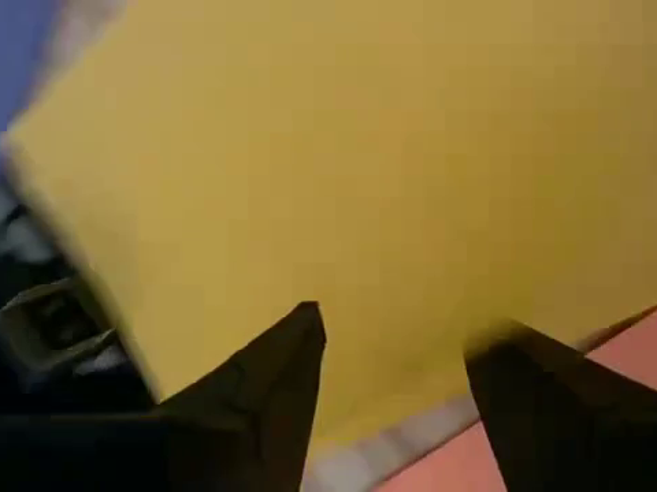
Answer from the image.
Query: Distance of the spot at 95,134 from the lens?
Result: Along the camera's viewing axis, the spot at 95,134 is 264 mm out.
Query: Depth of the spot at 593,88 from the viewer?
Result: The camera is separated from the spot at 593,88 by 145 mm.
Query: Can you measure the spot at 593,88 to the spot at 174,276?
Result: The spot at 593,88 and the spot at 174,276 are 221 mm apart.
